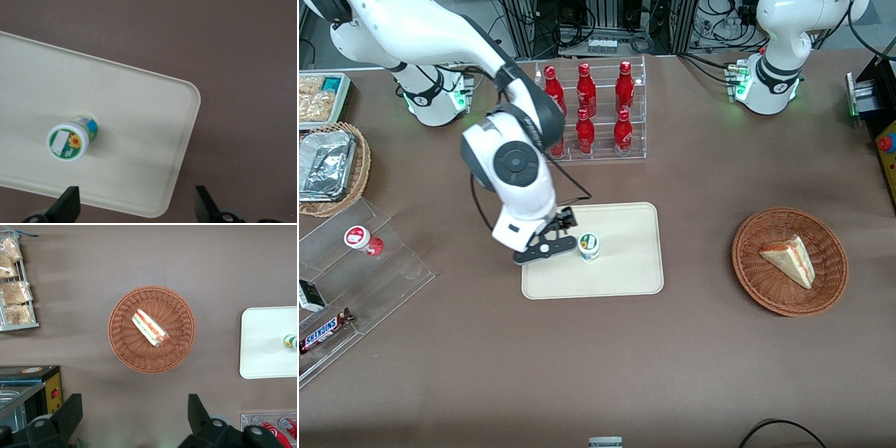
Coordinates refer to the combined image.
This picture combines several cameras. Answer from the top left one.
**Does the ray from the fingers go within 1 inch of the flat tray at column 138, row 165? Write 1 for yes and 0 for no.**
0

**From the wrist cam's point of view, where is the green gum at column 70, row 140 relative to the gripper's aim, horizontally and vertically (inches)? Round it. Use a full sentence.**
The sideways and vertical offset from the gripper's axis to the green gum at column 70, row 140 is 4 inches to the left and 0 inches up.

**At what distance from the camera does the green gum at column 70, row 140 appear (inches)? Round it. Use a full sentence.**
From the lens, the green gum at column 70, row 140 is about 11 inches away.

